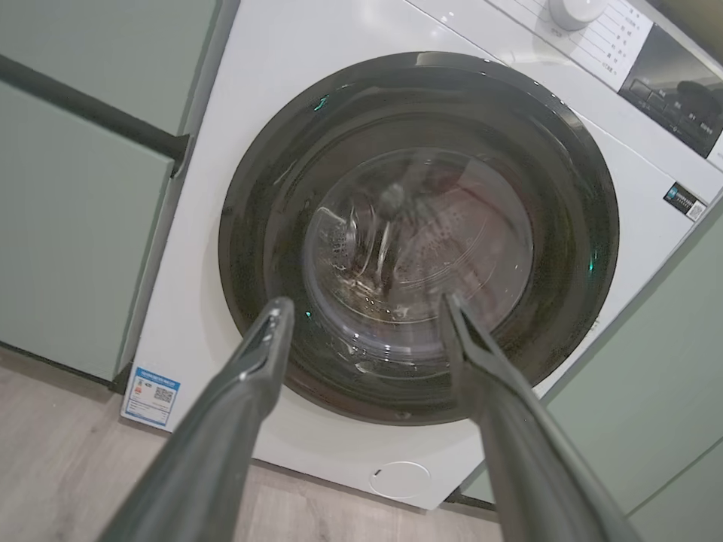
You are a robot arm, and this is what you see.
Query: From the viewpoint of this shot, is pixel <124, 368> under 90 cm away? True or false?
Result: true
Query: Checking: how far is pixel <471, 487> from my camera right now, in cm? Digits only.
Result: 70.7
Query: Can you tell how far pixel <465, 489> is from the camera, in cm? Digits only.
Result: 71.0
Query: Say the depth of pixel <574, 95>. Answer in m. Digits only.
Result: 0.385
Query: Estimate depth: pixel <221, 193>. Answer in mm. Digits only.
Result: 434
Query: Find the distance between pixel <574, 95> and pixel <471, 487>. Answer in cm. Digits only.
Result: 69.3
